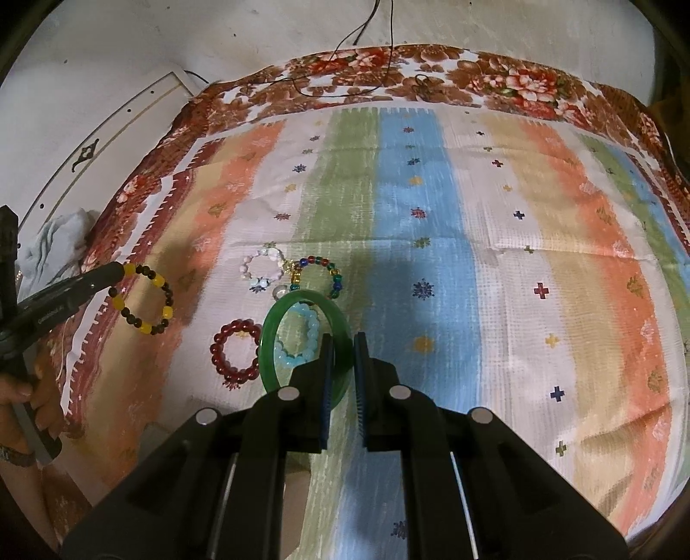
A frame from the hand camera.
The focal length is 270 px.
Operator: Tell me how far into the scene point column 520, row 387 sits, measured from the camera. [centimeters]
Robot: 19.4 centimetres.
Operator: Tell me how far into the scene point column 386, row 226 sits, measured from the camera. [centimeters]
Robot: 32.5 centimetres.
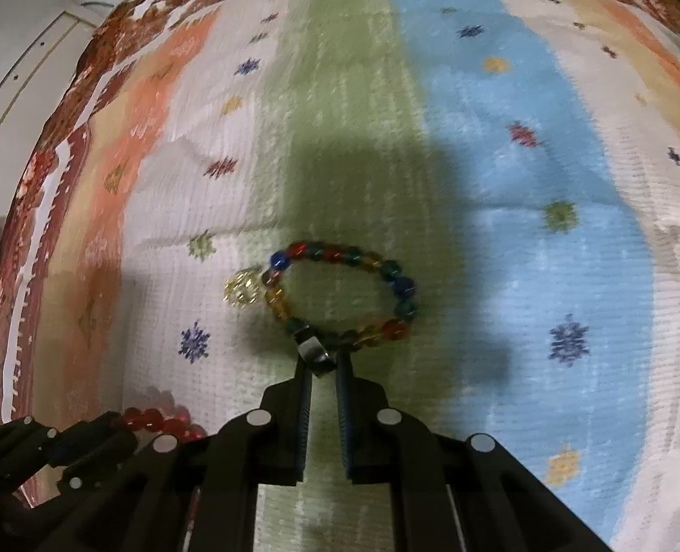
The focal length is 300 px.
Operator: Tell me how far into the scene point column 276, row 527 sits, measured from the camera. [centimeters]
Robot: 11.2 centimetres.
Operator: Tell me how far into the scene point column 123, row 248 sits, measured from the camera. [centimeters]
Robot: 18.7 centimetres.
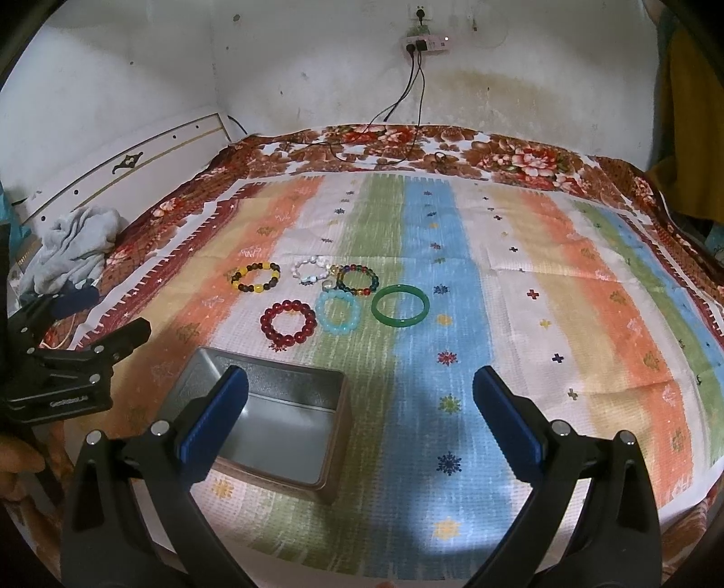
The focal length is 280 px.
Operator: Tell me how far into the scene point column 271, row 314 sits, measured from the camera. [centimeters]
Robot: 34.3 centimetres.
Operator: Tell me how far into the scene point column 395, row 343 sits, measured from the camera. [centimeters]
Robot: 30.9 centimetres.
